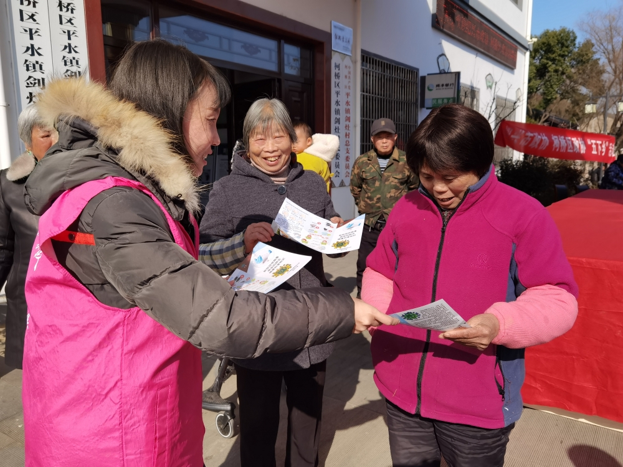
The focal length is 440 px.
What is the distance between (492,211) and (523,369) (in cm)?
53

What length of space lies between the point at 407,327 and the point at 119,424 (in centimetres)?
91

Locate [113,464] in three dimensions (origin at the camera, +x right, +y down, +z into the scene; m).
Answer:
(-0.46, 0.53, 1.02)

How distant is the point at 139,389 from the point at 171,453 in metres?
0.22

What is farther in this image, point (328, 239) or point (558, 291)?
point (328, 239)

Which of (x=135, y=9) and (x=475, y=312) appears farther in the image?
(x=135, y=9)

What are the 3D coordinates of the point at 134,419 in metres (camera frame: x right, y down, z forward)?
(-0.40, 0.43, 1.01)

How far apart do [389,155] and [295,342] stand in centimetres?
393

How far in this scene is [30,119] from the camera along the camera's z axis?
2.58 metres

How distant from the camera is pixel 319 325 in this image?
1027 mm

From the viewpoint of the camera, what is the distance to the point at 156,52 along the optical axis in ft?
3.58

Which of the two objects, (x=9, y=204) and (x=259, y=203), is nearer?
(x=259, y=203)

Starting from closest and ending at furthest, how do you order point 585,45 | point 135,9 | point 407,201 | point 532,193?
1. point 407,201
2. point 135,9
3. point 532,193
4. point 585,45

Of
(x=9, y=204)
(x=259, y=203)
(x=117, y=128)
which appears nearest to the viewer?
(x=117, y=128)

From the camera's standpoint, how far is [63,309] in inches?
39.4

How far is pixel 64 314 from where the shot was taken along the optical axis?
3.28 feet

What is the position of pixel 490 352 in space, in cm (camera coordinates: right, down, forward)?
(56, 37, 137)

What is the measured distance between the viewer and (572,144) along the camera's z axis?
394 inches

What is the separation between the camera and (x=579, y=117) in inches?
907

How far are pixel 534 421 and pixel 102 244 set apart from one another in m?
2.79

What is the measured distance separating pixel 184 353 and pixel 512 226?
3.28 feet

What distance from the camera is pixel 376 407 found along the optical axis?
2.91 m

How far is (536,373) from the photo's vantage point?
268cm
